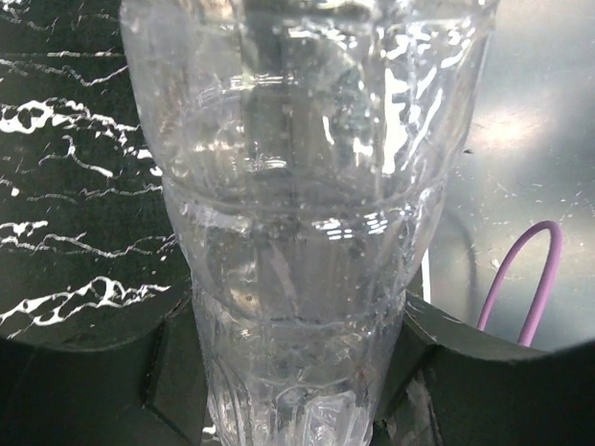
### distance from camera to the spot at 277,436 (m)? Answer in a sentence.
The spot at 277,436 appears at a camera distance of 0.099 meters.

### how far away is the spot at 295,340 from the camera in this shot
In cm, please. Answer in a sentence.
Looking through the camera, the spot at 295,340 is about 8.6 centimeters away.

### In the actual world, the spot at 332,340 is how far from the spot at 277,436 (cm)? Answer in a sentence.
distance from the spot at 332,340 to the spot at 277,436 is roughly 3.5 centimeters

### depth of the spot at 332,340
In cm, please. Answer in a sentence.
The depth of the spot at 332,340 is 8.7 centimeters.

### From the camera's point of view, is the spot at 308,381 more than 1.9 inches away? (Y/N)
Y

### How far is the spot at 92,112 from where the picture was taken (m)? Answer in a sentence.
The spot at 92,112 lies at roughly 0.320 meters from the camera.

